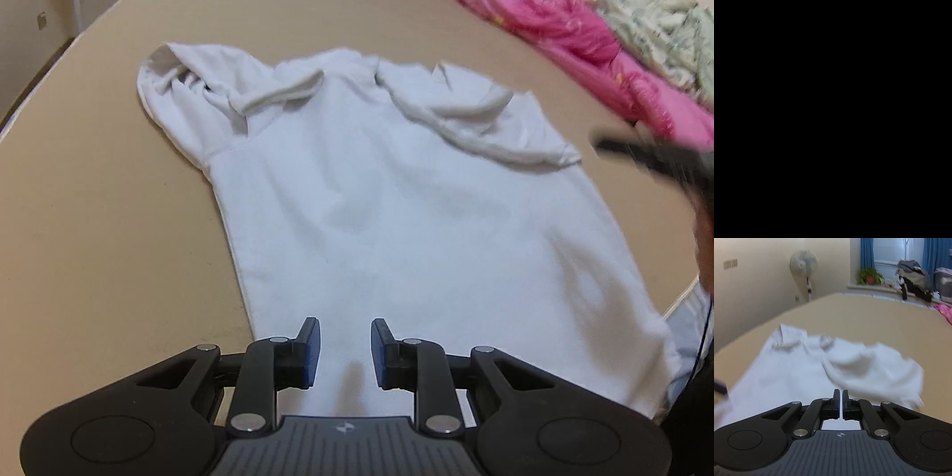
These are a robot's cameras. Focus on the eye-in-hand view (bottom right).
Query: Is distance camera to the potted plant @ [870, 277] smaller than 0.9 meters? Write 1 for yes and 0 for no.
Result: 0
Query: How far is it from the potted plant @ [870, 277] over to the pedestal fan @ [804, 265]?
Result: Between the potted plant @ [870, 277] and the pedestal fan @ [804, 265], the distance is 1.06 meters.
Query: What's the distance from my viewpoint to the spot at pixel [951, 305]?
Result: The picture puts the spot at pixel [951, 305] at a depth of 1.22 meters.
Query: Please give distance of the spot at pixel [943, 298] from the spot at pixel [951, 305].
Result: Between the spot at pixel [943, 298] and the spot at pixel [951, 305], the distance is 0.17 meters.
